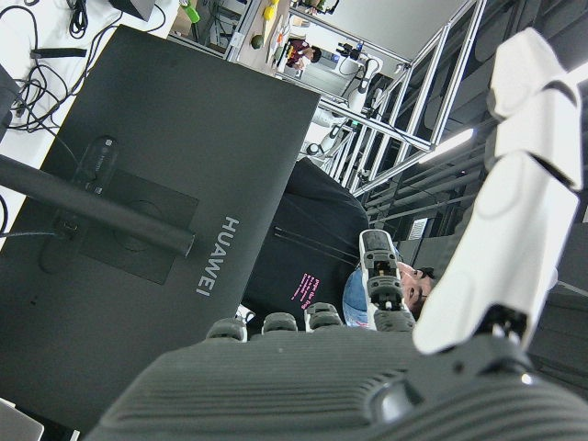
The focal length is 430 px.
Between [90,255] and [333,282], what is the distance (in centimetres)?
84.5

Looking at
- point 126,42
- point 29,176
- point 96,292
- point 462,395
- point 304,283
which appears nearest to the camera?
point 462,395

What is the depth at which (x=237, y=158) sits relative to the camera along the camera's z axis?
58.3 centimetres

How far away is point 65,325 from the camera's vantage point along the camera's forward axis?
54.5cm

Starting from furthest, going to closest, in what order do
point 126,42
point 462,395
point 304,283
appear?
point 304,283
point 126,42
point 462,395

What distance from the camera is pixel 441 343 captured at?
3.03 inches

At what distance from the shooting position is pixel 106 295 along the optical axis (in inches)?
21.67

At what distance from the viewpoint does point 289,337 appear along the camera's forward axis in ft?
0.324

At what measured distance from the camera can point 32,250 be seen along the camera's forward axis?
1.838 feet

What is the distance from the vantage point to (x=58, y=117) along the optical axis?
29.78 inches

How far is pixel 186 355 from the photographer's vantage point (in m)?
0.090

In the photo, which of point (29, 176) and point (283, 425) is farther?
point (29, 176)

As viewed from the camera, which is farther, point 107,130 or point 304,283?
point 304,283

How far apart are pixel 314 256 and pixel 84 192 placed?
875 millimetres

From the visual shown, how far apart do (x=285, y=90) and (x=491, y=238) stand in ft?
1.843

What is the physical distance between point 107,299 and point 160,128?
23.9 centimetres

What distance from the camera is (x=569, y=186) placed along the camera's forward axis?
8.1 cm

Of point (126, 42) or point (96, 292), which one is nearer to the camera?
point (96, 292)

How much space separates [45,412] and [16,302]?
0.144 metres

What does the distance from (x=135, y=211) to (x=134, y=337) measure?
167mm

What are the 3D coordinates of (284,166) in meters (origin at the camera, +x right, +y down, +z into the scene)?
(-0.015, -0.078, 0.588)

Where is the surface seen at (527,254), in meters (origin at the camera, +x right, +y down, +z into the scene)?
(0.041, 0.006, 0.075)

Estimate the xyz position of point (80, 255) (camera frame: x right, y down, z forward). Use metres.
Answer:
(-0.282, 0.042, 0.558)
